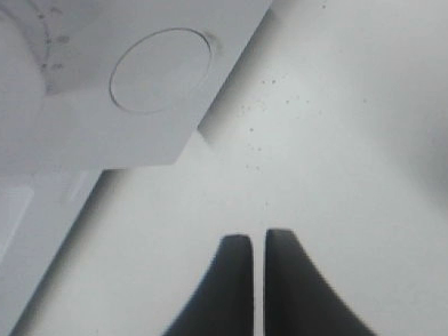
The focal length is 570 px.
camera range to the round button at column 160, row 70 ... 17.7 centimeters
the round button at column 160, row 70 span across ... 3.4 centimeters
